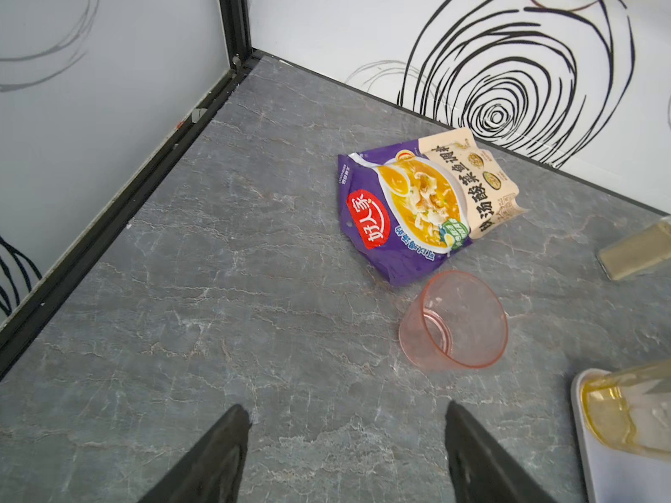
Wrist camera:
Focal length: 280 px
(1) To put the short pink tumbler at the image centre by sliding the object itself, should it move left or right?
Solution: Left
(2) Where would you grab the short pink tumbler, its left or right side, to pull it out toward the nearest side edge of the image?
Solution: Right
